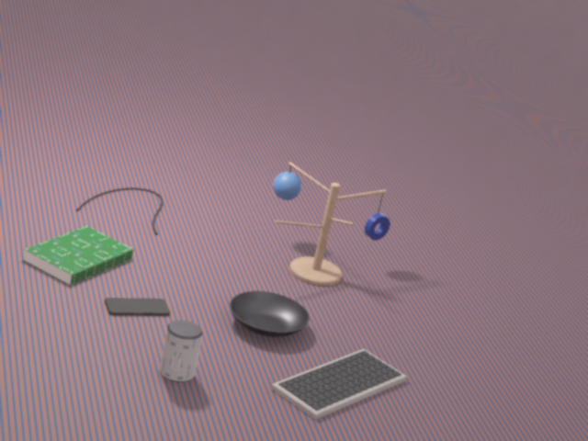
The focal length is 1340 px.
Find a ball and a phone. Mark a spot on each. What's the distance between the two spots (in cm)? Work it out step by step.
Ball: pixel (287, 186), depth: about 336.3 cm
Phone: pixel (137, 307), depth: about 299.6 cm
Offset in the image plane: about 43.6 cm
Depth offset = 336.3 - 299.6 = 36.7 cm
Straight-line distance = sqrt(offset in the image plane^2 + depth offset^2) = sqrt(43.6^2 + 36.7^2) = 57.0 cm
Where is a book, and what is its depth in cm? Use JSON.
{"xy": [78, 254], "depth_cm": 312.3}
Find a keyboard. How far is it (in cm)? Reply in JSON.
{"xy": [338, 383], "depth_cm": 285.3}
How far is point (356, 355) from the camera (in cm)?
297.9
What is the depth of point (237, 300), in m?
3.07
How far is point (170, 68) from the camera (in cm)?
453.6
